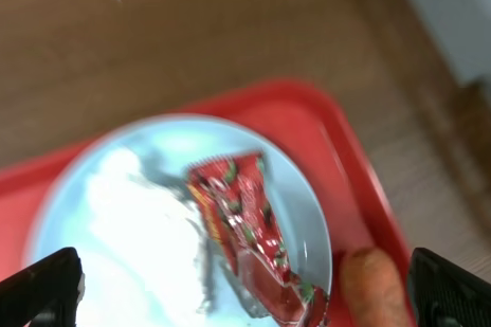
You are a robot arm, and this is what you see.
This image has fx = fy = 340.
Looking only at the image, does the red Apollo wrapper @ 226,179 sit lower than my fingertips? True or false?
False.
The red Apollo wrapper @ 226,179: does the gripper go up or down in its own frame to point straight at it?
It's down in the gripper's frame.
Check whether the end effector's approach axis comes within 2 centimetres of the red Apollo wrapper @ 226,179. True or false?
False.
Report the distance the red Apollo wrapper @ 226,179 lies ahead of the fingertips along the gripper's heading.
Something like 12.1 centimetres.
